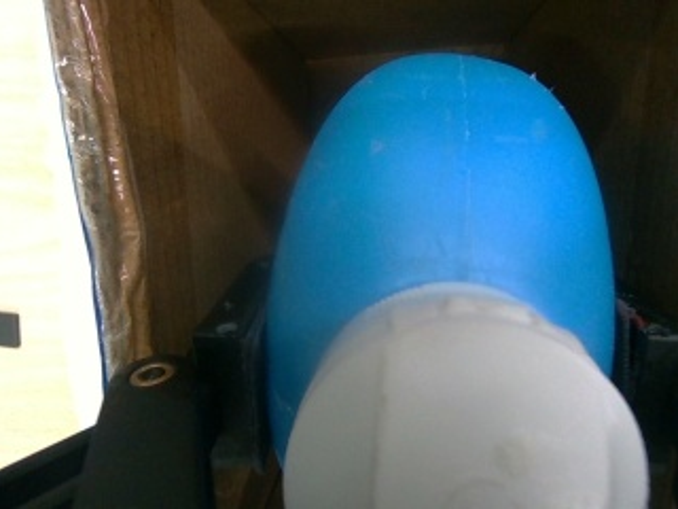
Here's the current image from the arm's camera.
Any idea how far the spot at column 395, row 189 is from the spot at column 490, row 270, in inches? 0.8
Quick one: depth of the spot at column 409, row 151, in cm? 7.3
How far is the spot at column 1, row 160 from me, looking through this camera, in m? 0.266
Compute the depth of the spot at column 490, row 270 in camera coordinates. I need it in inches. 2.7
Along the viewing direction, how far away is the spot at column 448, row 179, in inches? 2.8
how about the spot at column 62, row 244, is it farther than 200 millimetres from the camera yes
